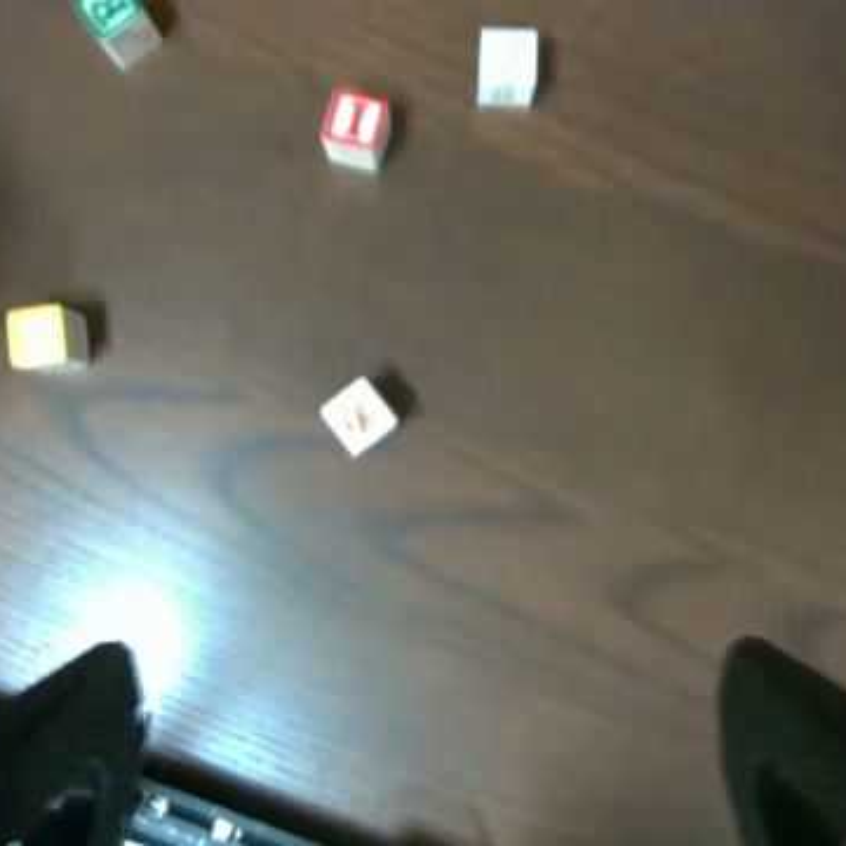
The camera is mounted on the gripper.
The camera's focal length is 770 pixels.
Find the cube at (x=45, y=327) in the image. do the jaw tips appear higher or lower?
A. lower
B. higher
A
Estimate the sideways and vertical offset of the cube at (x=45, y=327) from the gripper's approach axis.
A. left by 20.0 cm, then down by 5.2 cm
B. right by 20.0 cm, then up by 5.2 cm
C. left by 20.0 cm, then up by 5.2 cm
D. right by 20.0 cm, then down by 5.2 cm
A
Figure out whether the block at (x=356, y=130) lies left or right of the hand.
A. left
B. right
A
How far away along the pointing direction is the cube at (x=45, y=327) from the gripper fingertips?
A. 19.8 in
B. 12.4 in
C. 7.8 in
B
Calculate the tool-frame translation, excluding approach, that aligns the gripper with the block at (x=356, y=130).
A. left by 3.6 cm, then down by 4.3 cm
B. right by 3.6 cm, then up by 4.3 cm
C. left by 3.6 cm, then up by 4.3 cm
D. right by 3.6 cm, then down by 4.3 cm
C
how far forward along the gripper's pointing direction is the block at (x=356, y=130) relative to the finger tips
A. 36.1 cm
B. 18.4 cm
A
